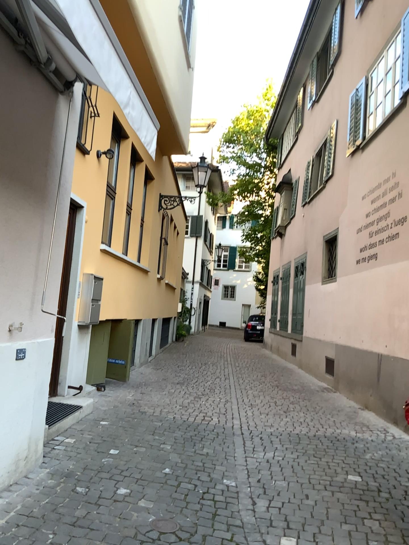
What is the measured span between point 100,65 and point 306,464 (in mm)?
3769

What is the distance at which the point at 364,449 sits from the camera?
4.65m

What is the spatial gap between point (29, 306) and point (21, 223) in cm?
60

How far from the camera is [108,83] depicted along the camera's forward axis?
7.53 ft

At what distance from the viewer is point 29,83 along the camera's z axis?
2986mm

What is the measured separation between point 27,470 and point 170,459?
1.23 m

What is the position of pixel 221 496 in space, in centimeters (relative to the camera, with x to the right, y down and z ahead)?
(13, 173, 341)

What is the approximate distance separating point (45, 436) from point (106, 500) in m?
1.16

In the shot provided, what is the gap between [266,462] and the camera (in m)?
4.20

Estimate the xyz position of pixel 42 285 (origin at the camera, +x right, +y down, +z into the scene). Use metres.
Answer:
(-1.20, 0.14, 3.38)

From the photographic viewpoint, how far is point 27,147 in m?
3.05

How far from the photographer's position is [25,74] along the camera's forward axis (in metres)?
2.93

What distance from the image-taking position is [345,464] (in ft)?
14.0

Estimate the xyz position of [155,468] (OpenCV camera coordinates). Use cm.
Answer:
(-40, 167, 375)

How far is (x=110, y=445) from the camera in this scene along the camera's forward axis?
4109 mm

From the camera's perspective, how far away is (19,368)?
3127mm
